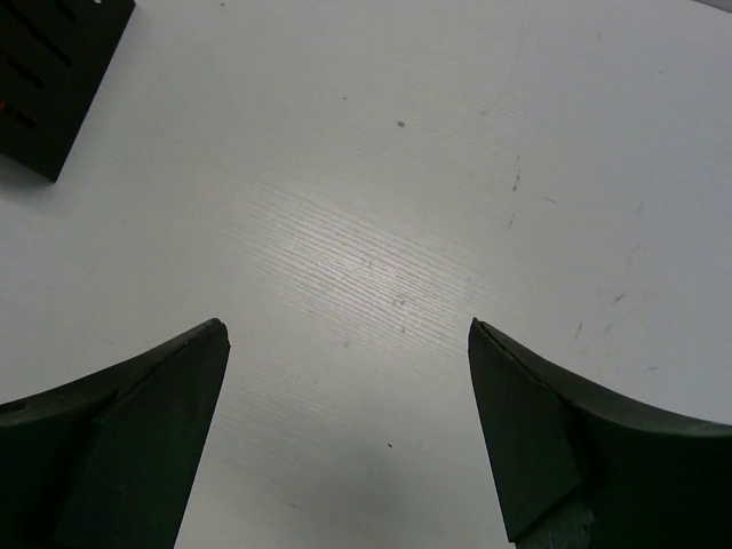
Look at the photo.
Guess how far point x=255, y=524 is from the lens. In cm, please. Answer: That's 34 centimeters.
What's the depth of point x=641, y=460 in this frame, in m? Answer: About 0.06 meters.
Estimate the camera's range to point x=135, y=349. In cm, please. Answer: It's 37 centimeters away.
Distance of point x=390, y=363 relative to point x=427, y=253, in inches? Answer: Just about 4 inches.
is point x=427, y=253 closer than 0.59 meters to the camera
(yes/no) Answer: Yes.
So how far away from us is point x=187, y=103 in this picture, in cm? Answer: Approximately 40 centimeters.
